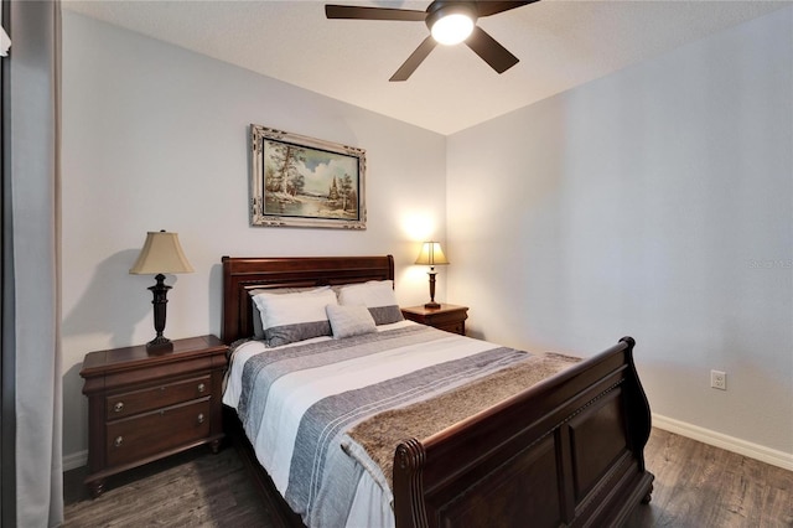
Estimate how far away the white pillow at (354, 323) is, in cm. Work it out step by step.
Opposite edges: (329, 322), (375, 322)
Actual span: about 35.4 cm
Span in pixels = 375 - 329 = 46 px
Focal length: about 350 px
Distance from the camera = focal length * actual span / span in pixels = 350 * 35.4 / 46 = 269.3 cm
